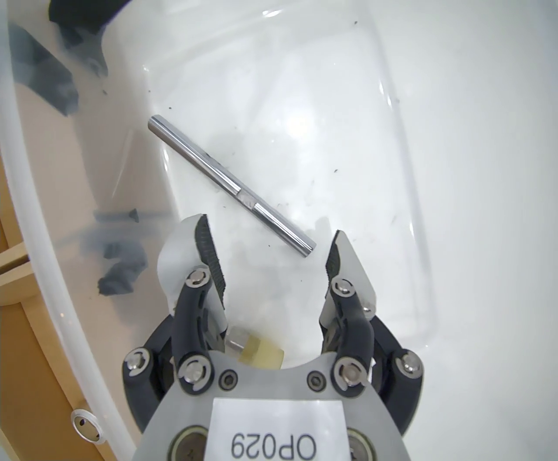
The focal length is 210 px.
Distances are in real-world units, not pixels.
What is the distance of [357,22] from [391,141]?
8.6 centimetres

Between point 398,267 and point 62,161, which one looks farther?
point 398,267

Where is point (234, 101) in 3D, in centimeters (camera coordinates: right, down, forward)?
(-2.7, -9.8, 15.1)

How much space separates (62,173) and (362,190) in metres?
0.172

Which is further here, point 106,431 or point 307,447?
point 106,431

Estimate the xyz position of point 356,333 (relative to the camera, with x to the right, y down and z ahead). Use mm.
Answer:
(30, 34, 72)

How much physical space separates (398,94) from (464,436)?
0.292 m

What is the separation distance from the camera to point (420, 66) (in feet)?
0.437

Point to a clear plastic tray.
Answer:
(284, 110)

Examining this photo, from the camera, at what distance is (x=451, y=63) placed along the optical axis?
13.0 centimetres

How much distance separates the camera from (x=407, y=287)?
0.153 m

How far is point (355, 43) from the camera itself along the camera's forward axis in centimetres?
13.6

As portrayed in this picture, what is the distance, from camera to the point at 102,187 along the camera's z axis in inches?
4.36

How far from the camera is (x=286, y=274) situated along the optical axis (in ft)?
0.532

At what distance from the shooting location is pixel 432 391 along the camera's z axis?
16.0 cm

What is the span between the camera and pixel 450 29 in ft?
0.417

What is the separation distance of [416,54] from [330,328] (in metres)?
0.185

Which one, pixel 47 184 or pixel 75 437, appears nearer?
pixel 47 184

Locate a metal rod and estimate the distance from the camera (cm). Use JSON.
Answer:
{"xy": [231, 187], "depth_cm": 15.8}
